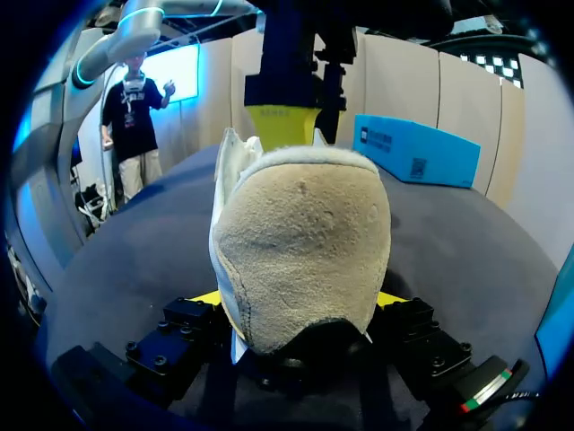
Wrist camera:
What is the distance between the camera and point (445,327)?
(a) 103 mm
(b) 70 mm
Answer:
(a) 103 mm
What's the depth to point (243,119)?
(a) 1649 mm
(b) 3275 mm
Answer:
(a) 1649 mm
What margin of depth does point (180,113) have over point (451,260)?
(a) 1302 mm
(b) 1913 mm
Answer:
(a) 1302 mm
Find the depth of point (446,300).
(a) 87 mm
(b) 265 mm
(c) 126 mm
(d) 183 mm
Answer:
(c) 126 mm
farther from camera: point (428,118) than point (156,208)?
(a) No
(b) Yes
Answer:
(b) Yes
